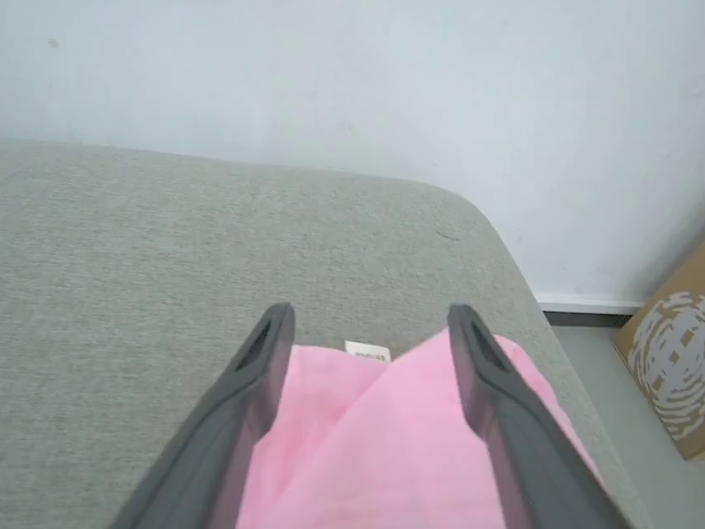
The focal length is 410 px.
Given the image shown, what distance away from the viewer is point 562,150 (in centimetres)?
53.5

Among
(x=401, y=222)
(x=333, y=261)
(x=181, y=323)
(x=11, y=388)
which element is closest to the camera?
(x=11, y=388)

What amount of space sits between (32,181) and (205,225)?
0.142 metres

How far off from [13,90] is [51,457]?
0.459 m

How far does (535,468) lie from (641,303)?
900 mm

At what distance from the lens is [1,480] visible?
16.4 centimetres

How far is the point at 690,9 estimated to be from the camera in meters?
0.419

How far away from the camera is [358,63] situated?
44.8 cm

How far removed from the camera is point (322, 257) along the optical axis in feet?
1.007

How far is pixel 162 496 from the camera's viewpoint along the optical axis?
61 mm

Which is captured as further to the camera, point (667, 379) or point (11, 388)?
point (667, 379)

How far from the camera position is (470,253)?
0.361 meters

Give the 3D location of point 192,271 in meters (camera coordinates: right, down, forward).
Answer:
(-0.104, 0.005, 0.270)

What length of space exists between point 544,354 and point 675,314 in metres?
0.601

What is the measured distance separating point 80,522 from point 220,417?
139 mm

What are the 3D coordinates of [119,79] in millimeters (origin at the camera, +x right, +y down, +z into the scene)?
(-253, -202, 447)

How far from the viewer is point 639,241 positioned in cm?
66.3

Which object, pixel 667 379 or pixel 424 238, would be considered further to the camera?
pixel 667 379

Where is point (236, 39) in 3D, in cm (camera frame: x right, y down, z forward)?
(-12.1, -23.5, 42.6)

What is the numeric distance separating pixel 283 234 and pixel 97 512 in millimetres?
206

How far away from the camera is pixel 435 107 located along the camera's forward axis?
48.7 cm

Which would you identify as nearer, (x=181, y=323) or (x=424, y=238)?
(x=181, y=323)

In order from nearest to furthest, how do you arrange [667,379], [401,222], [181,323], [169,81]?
[181,323] < [401,222] < [169,81] < [667,379]
